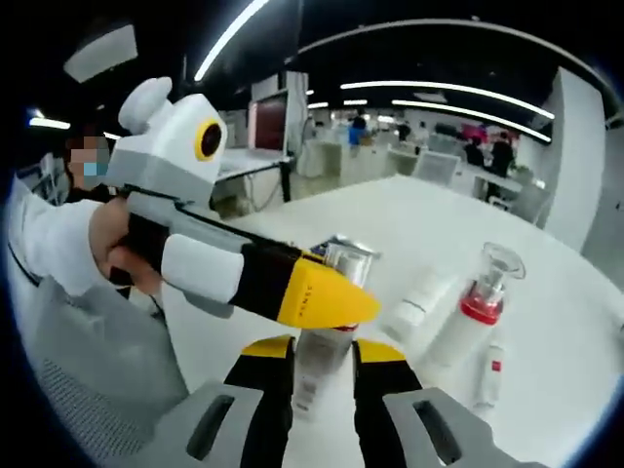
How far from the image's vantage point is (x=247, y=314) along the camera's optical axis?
26.8 centimetres

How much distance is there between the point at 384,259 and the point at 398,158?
7.708 feet

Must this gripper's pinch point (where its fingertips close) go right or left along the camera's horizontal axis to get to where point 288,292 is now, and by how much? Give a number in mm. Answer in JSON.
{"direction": "left", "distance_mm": 25}

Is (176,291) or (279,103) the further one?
(279,103)

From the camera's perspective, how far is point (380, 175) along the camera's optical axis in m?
2.43

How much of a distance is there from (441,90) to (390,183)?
419.6 centimetres

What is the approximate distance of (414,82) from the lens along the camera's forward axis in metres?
3.04

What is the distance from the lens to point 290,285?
0.07 meters

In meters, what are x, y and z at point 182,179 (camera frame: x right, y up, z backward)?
(-0.080, 0.036, -0.093)

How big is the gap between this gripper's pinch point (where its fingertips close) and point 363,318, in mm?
44

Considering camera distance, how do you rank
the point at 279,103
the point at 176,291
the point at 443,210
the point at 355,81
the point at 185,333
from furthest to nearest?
the point at 355,81 → the point at 443,210 → the point at 279,103 → the point at 176,291 → the point at 185,333

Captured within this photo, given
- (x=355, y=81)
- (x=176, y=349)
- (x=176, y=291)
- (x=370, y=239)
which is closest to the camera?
(x=176, y=349)

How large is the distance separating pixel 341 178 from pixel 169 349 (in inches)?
116.01

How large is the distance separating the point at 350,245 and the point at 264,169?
374mm

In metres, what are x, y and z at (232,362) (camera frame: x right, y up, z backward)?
(-0.110, -0.142, -0.200)

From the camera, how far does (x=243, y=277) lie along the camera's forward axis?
0.07 metres

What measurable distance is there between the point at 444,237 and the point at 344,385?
0.43 meters

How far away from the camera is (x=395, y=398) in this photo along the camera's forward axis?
0.05m

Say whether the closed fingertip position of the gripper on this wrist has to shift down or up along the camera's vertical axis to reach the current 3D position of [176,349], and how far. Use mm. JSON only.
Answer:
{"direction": "down", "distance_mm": 88}

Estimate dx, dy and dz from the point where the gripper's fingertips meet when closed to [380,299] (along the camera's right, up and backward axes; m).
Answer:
(0.073, -0.029, -0.167)

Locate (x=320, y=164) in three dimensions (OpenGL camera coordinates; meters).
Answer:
(-0.071, 1.383, -3.419)

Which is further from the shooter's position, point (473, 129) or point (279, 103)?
point (473, 129)

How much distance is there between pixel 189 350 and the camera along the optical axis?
20.3 centimetres

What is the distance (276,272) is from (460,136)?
4779 millimetres

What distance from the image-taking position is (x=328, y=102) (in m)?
4.08

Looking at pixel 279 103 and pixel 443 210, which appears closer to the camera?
pixel 279 103

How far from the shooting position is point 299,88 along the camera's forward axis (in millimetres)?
3370
